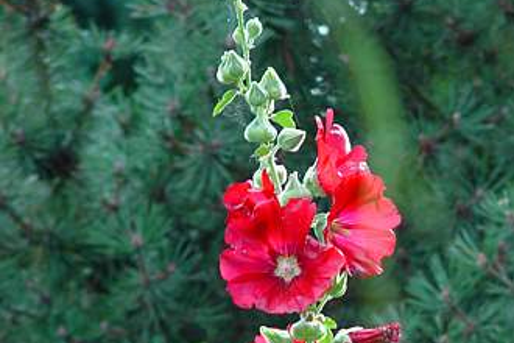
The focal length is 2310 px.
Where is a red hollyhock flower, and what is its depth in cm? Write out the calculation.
Position in the image: (279, 261)
Edge pixels: (229, 290), (316, 240)
Size in pixels = sqrt((316 - 229)^2 + (290 - 240)^2) = 100 px
Real size ≈ 7.6 cm
Depth = focal length * real size / size in pixels = 2310 * 7.6 / 100 = 175.6 cm
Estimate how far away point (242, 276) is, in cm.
177.3
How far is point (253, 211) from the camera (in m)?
1.746
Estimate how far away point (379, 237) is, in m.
1.801
